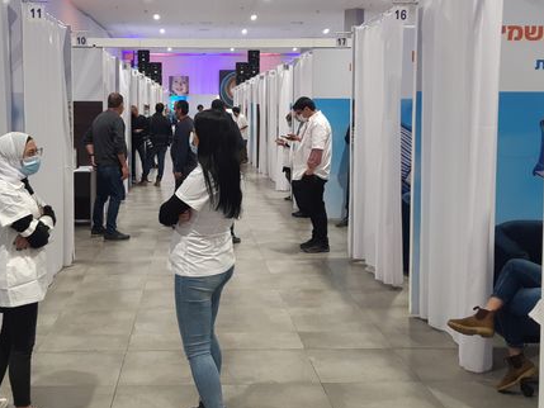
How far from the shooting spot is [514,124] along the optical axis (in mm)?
4386

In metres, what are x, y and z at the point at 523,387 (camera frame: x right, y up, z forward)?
(1.26, -0.92, 3.69)

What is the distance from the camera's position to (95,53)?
9095 millimetres

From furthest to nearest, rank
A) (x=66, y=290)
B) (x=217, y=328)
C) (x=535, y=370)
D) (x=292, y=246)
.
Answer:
(x=292, y=246) → (x=66, y=290) → (x=217, y=328) → (x=535, y=370)

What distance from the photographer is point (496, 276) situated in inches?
177

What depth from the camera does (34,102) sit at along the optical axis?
5021mm

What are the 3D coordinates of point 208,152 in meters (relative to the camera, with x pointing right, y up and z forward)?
(-0.25, 0.20, 2.70)

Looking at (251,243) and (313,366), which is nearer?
(313,366)

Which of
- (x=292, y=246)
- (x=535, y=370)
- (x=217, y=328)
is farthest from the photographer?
(x=292, y=246)

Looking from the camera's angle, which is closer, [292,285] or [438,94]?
[438,94]

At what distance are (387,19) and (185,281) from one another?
3614 mm

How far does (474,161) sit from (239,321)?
190 cm

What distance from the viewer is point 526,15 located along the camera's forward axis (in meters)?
4.33

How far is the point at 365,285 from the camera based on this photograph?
5.82 m

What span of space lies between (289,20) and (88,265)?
16.7m

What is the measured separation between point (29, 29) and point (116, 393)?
111 inches

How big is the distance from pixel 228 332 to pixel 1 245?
2.01 meters

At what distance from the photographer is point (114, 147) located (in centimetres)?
734

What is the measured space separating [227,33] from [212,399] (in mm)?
22569

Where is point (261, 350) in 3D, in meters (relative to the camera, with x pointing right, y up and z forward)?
(-0.07, -0.88, 4.25)

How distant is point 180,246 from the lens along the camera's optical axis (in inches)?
110

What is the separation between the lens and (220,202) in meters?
2.73

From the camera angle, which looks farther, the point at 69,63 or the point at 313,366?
the point at 69,63
